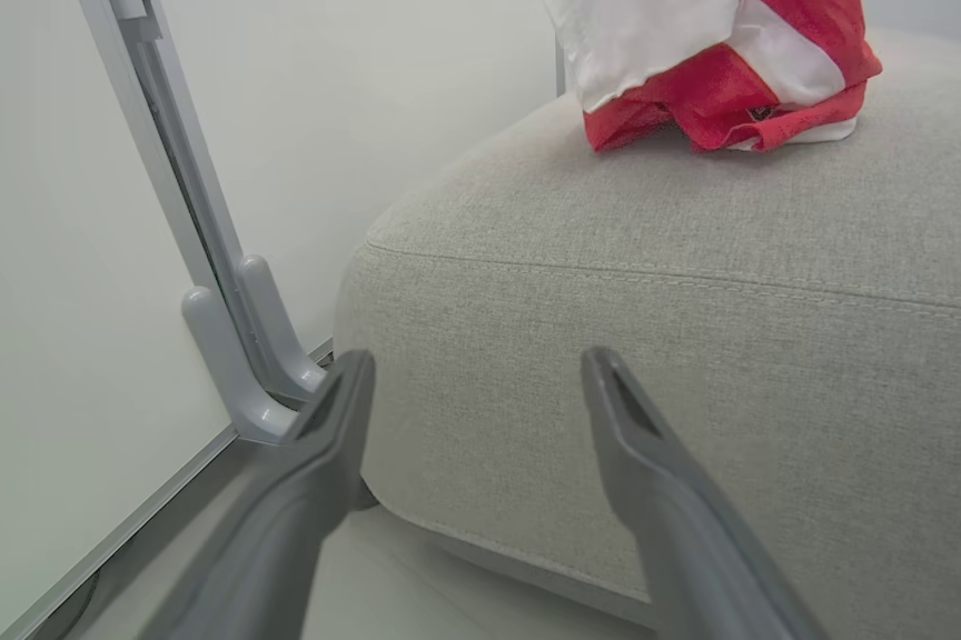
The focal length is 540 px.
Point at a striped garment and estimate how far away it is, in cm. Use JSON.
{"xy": [725, 53], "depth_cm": 30.4}
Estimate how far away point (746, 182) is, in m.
0.297
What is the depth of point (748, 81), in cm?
30.2
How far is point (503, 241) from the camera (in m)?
0.321
